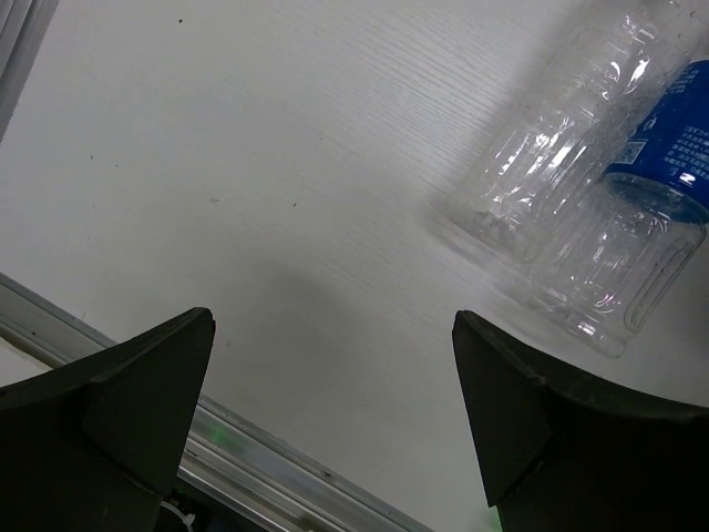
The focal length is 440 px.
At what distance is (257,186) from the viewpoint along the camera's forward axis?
0.983 feet

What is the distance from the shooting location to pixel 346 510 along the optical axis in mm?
337

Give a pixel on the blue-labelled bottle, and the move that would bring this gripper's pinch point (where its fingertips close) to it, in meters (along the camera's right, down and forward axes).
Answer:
(637, 233), offset (0.198, -0.041, 0.135)

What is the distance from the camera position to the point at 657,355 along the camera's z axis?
299 millimetres

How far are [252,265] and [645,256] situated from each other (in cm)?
26.7

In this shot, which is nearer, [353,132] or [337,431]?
[353,132]

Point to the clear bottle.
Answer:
(543, 166)

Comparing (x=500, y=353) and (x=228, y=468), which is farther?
(x=228, y=468)

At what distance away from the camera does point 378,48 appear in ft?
0.92

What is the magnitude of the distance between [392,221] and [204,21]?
18.1 centimetres

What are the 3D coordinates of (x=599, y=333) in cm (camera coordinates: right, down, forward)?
(17.5, 4.3, 29.7)

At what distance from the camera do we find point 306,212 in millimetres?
300

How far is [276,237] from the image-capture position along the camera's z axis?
0.999 feet

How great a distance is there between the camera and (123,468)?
9.3 centimetres

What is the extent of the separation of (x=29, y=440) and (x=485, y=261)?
274 millimetres

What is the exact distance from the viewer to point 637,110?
26.0cm

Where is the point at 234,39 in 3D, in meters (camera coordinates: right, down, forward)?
(-0.074, -0.152, 0.285)

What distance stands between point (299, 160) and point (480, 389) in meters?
0.22

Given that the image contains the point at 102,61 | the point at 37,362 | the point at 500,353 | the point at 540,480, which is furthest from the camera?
the point at 37,362
